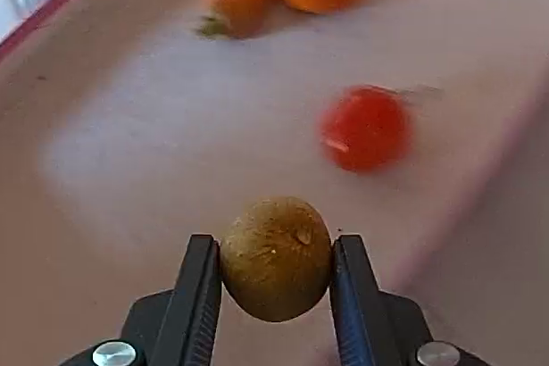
Q1. If the picture were mirrored horizontally, on which side of the carrot would the red tomato seen at 367,128 show up, left or right?
A1. left

Q2. If a divider were set up midway between the carrot and the red tomato seen at 367,128, which compartment would the carrot end up in, from the camera's view: right or left?
A2. left

Q3. Discarding the one that sits higher in the picture, which of the red tomato seen at 367,128 or the carrot is kept?
A3. the red tomato

